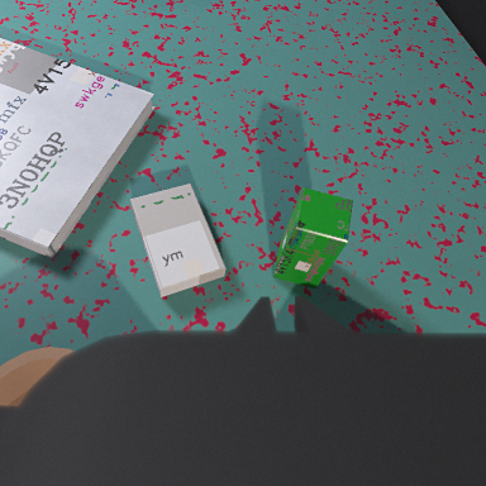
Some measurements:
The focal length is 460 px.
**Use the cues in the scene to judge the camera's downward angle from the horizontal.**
62 degrees

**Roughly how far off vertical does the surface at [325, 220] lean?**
90 degrees

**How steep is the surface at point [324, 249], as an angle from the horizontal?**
90 degrees

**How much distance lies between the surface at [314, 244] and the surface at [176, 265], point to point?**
0.092 metres

